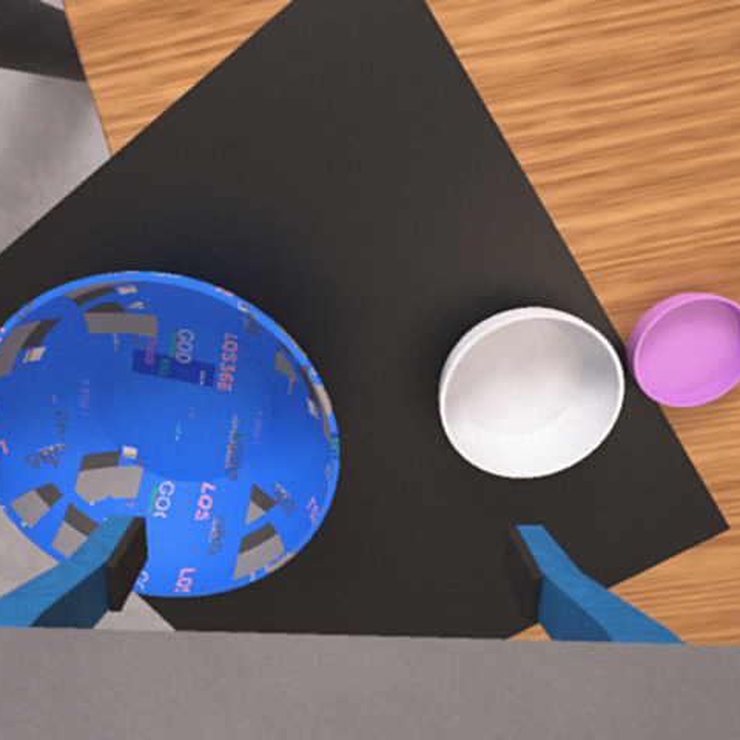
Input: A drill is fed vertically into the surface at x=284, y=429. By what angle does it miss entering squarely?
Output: 42°
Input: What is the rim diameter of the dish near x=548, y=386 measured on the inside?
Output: 8.6 centimeters
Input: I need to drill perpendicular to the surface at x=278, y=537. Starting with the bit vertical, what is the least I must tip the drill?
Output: 67°
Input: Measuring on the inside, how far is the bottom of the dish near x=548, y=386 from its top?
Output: 2.6 centimeters
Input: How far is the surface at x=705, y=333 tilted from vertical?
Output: 90°
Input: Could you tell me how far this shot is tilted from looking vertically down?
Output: 22°
